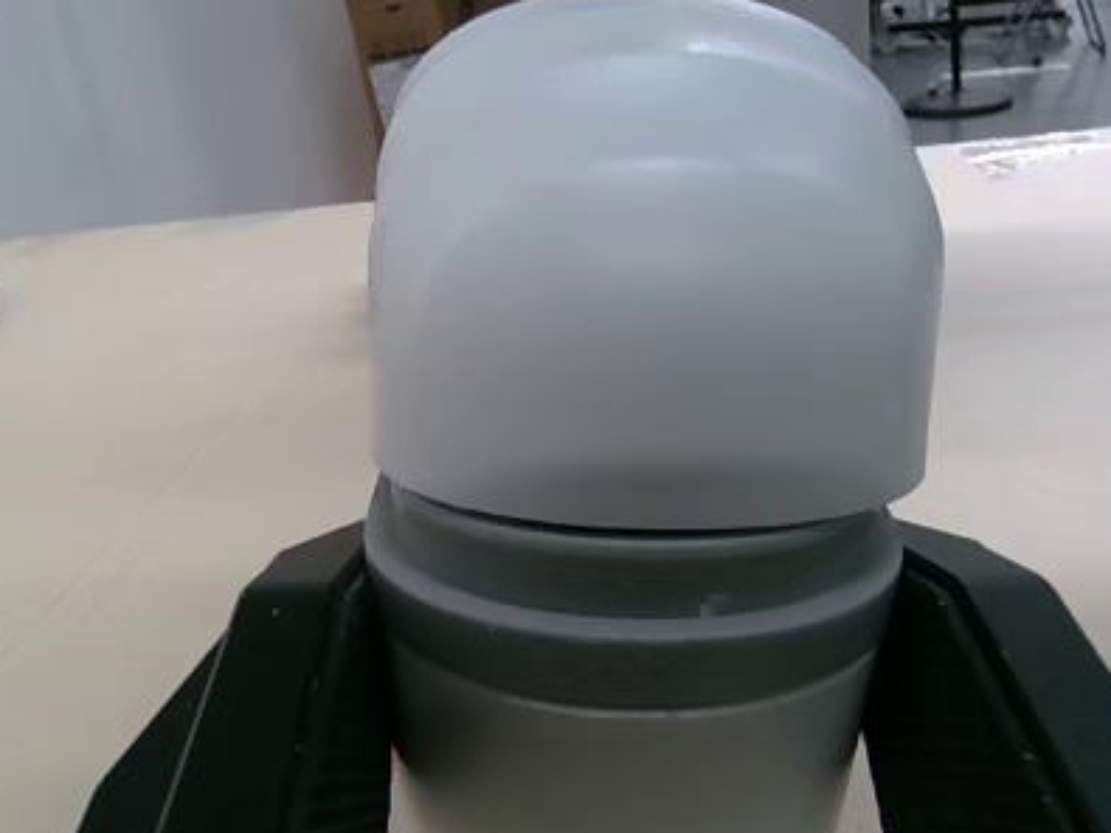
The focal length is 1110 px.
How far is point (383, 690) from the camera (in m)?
0.087
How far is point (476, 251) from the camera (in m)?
0.070
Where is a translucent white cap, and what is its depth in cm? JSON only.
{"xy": [653, 240], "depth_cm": 6.8}
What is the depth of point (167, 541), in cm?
26.7
